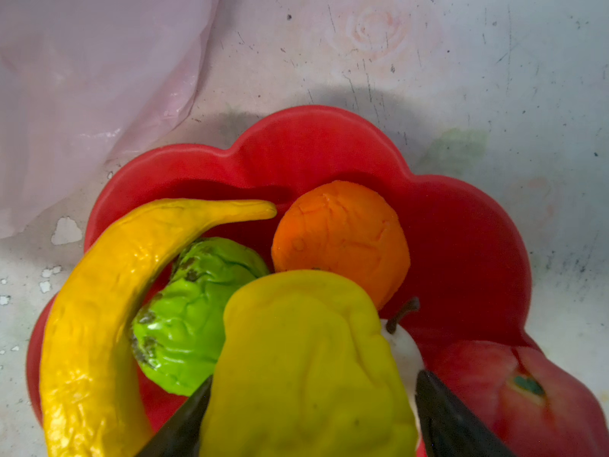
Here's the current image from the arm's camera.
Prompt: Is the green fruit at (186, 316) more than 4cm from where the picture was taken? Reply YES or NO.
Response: YES

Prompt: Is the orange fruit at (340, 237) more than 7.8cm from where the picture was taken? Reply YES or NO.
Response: YES

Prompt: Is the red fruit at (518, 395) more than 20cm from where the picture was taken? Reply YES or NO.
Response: NO

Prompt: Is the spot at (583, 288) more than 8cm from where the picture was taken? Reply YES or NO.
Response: YES

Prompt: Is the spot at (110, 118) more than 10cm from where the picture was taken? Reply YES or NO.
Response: YES

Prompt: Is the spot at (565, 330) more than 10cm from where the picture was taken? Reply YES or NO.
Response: YES

